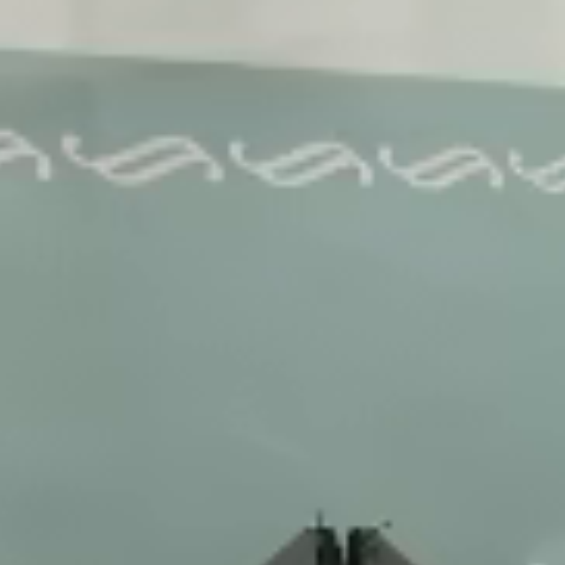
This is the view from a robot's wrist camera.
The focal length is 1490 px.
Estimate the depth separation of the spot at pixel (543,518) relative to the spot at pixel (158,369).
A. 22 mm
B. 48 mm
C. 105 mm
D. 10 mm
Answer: B
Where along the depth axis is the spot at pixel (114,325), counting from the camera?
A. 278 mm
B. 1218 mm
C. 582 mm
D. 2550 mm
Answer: A
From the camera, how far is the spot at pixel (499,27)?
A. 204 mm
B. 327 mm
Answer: B
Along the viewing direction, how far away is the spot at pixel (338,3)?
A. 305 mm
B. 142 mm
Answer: A
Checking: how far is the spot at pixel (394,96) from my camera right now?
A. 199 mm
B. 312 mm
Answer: B
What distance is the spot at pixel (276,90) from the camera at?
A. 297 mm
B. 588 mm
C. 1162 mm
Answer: A
